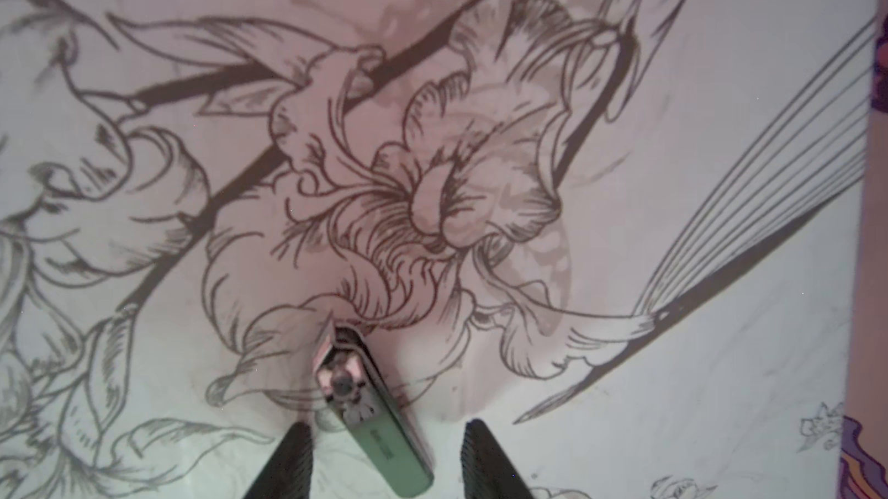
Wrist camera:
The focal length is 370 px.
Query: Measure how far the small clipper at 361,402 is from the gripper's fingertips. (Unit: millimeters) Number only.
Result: 18
